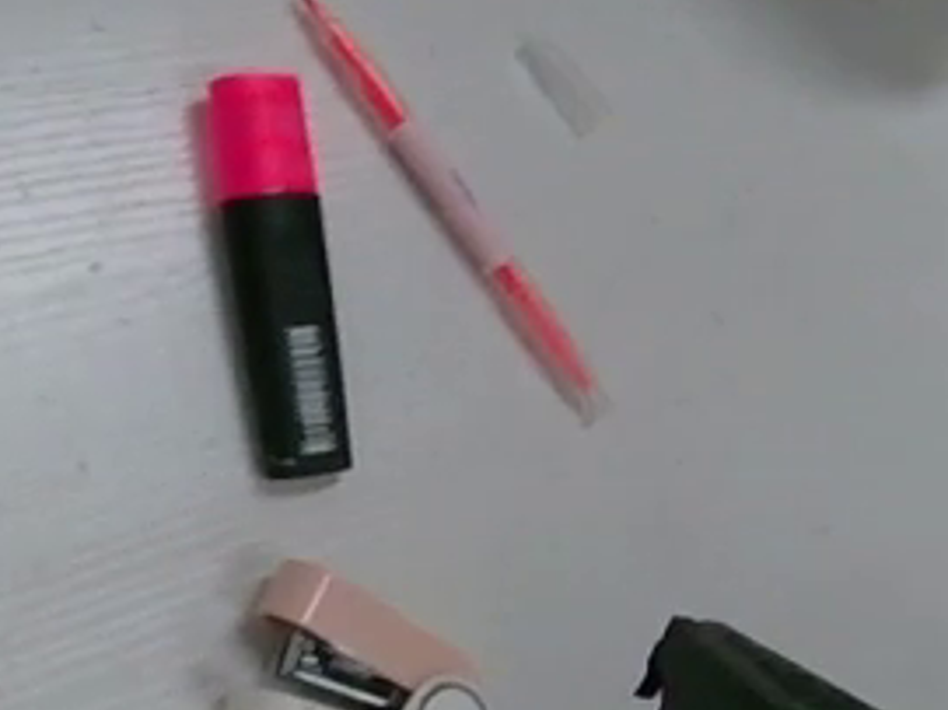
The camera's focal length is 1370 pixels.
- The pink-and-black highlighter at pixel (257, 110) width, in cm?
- About 2.4 cm.
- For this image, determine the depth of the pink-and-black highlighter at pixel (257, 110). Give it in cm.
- About 34.9 cm.
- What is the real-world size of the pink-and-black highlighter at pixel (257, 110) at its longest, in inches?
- About 4.1 in.
